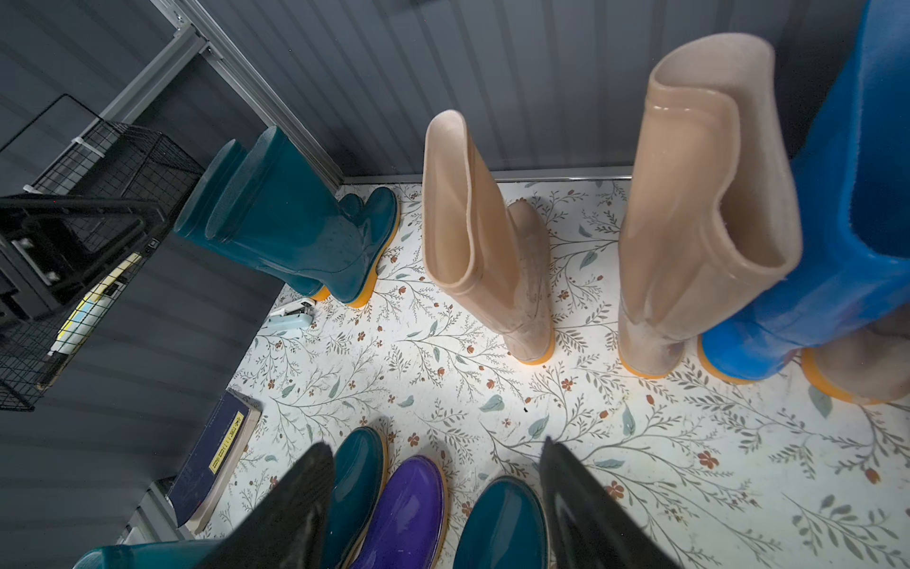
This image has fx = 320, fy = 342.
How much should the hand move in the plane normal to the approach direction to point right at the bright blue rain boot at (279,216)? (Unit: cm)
left: 22.0 centimetres / down: 3.4 centimetres

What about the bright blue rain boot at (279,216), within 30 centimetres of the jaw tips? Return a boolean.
false

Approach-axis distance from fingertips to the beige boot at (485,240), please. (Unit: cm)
14.5 centimetres

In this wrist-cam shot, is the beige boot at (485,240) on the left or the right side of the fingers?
right

